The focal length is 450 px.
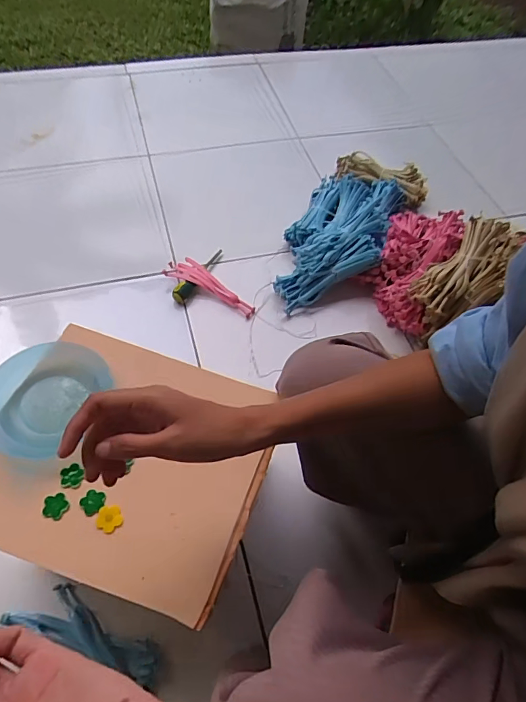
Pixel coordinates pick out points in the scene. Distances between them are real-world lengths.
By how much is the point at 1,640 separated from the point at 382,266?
78.2 cm

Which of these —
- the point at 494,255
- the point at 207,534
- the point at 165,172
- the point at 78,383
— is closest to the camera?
the point at 207,534

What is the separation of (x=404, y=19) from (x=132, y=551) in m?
2.099

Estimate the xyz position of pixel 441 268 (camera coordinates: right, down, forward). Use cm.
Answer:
(29.5, -13.6, 74.3)

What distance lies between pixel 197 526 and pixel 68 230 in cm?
116.3

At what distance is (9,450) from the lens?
0.435 metres

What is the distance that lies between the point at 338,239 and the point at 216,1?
3.861 ft

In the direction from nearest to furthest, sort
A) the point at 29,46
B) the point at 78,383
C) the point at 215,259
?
1. the point at 78,383
2. the point at 215,259
3. the point at 29,46

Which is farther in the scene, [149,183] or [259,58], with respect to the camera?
[259,58]

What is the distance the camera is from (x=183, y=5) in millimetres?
1954

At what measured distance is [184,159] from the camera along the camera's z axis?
1.120 metres

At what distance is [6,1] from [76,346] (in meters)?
2.133

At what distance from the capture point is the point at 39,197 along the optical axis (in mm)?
1178

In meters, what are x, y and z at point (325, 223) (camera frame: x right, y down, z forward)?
(0.128, -0.260, 0.915)

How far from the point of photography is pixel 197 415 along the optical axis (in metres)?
0.313

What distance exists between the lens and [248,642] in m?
0.584

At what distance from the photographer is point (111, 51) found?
183.9 cm

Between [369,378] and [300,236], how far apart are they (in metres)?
0.576

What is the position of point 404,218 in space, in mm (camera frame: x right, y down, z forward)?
(295, -275, 935)

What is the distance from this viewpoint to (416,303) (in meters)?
0.776

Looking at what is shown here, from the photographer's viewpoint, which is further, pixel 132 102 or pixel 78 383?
pixel 132 102

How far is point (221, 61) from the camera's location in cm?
129.1

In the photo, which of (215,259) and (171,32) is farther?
(171,32)
